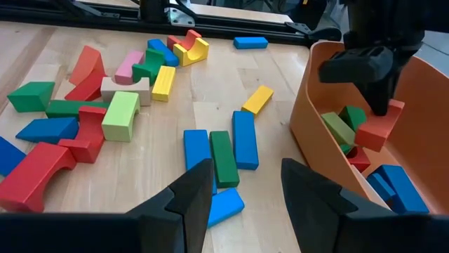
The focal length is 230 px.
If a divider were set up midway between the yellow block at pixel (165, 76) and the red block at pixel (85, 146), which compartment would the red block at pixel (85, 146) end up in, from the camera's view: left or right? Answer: left
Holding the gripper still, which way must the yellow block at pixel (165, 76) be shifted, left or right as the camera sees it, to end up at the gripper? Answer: right
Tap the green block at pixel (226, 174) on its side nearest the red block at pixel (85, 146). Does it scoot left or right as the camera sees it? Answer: right
